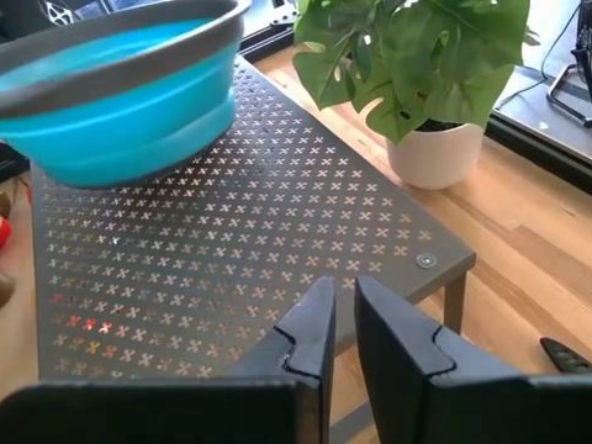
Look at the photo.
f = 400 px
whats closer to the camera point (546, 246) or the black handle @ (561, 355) It looks like the black handle @ (561, 355) is nearer.
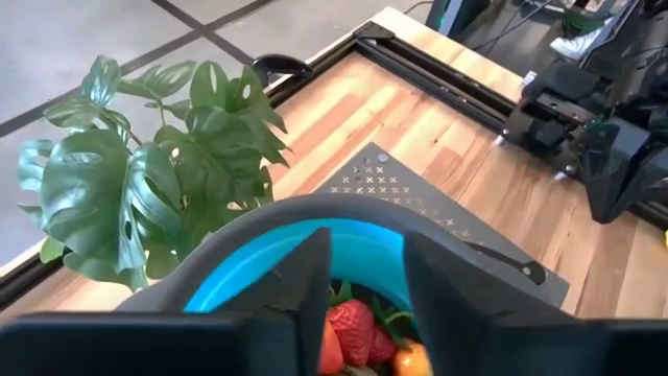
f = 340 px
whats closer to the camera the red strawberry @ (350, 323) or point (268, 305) It looks like point (268, 305) is nearer.
